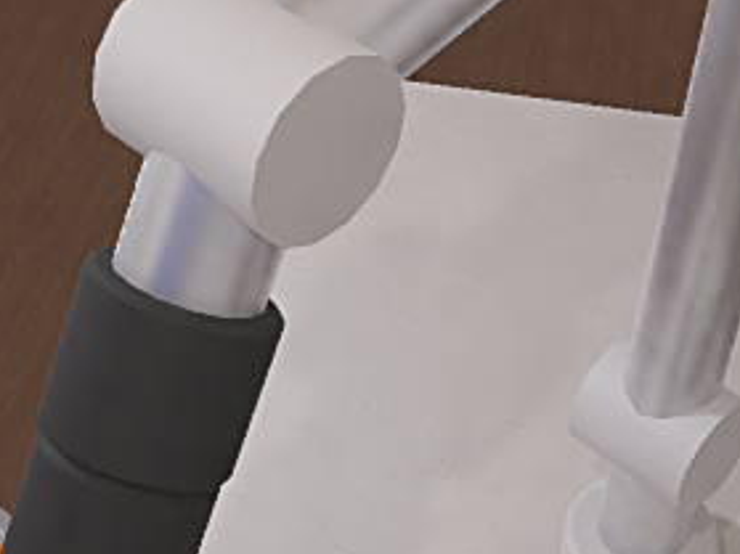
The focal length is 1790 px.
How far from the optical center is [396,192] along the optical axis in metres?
1.375

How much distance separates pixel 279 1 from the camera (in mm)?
616

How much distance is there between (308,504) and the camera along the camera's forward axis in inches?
45.24

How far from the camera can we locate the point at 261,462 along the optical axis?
117.5 cm

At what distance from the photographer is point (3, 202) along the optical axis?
240.2 cm

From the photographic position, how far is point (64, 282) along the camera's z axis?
2.291m

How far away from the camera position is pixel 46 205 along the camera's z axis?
2399 millimetres
